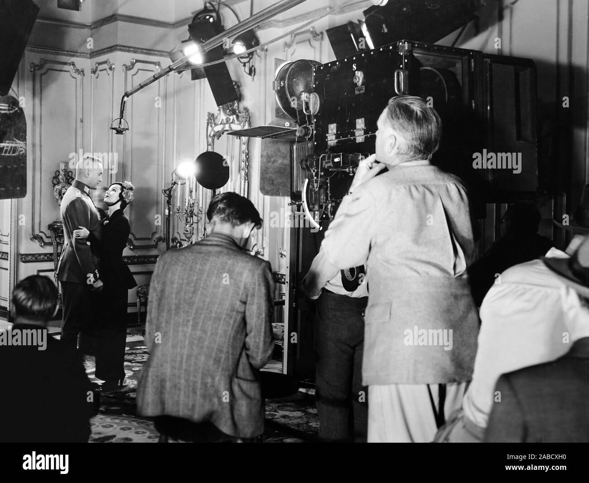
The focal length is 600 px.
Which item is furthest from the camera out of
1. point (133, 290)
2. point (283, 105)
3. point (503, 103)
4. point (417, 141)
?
point (133, 290)

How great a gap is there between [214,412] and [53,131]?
5.63 metres

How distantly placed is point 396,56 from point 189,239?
15.6ft

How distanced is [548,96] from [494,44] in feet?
1.76

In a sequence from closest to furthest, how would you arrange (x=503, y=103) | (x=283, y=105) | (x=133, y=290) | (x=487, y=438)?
(x=487, y=438) → (x=503, y=103) → (x=283, y=105) → (x=133, y=290)

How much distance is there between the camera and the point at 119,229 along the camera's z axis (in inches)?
174

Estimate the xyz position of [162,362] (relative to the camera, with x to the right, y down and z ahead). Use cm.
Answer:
(-47, 43, 215)

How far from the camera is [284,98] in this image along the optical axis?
3.77 m

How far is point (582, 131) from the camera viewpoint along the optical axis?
338 centimetres

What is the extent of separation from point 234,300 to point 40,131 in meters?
5.51

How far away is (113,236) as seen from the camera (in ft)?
14.4

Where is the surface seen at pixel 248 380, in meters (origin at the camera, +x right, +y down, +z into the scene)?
(-0.16, 0.50, 2.16)

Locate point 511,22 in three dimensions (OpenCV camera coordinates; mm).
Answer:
(1333, -1344, 3705)

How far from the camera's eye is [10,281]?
652cm

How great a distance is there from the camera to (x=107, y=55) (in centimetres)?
697

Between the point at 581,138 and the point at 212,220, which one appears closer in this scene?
the point at 212,220

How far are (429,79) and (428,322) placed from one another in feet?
4.20

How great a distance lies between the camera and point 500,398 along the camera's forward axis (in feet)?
4.76

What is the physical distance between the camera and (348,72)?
2947 millimetres

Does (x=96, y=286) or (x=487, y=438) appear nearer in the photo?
(x=487, y=438)

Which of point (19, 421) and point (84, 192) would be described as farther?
point (84, 192)

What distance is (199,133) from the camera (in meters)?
7.08

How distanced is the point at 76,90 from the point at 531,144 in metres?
5.49
